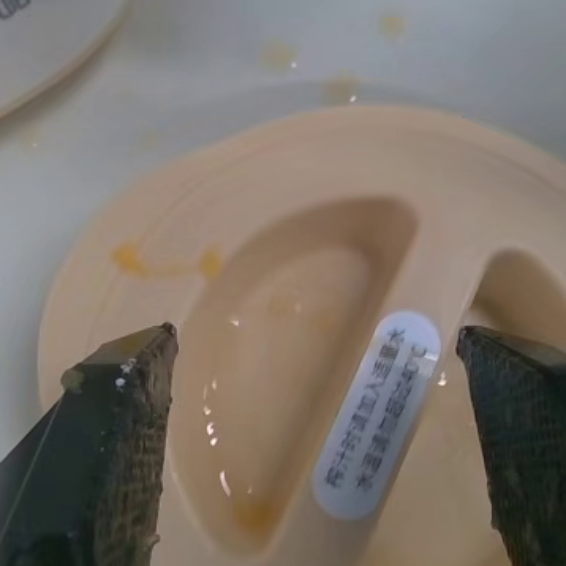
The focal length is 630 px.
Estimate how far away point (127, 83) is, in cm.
17.0
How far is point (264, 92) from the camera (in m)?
0.167
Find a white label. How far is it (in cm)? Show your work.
Pixel: (383, 399)
Edge pixels: (334, 515), (420, 315)
Span in pixels = sqrt((420 - 334)^2 + (515 - 315)^2) = 218 px
Real span ≈ 4.0 cm
Distance from the camera = focal length * real span / span in pixels = 630 * 4.0 / 218 = 11.6 cm
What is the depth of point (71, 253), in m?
0.131
